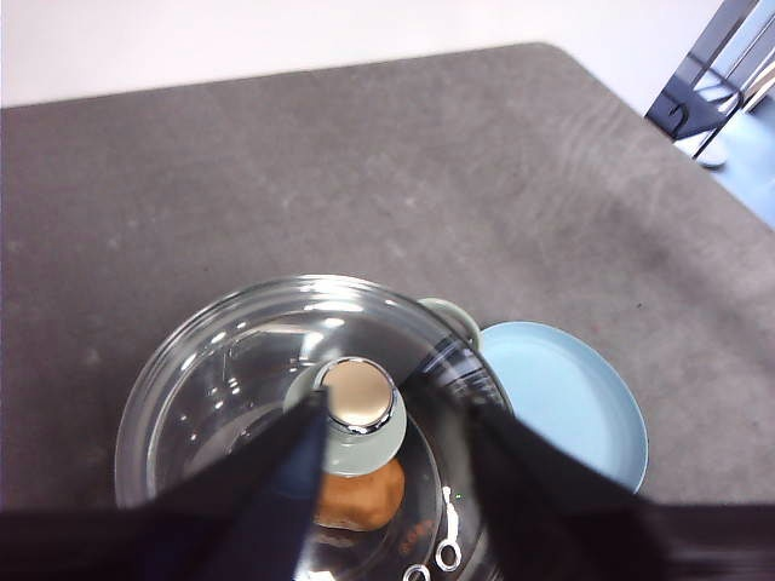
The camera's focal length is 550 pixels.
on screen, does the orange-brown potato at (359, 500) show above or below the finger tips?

below

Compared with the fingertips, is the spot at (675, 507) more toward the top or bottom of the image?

bottom

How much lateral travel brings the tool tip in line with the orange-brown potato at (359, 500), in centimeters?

left by 2.3

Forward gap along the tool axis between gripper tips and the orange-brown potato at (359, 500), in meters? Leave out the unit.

0.154

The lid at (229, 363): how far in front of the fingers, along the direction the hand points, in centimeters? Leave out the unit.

20.3

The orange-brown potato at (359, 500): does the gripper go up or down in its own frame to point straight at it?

down

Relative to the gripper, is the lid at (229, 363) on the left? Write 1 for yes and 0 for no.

1

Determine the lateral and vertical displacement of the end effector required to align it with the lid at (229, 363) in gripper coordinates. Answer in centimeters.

left by 10.8, down by 9.7

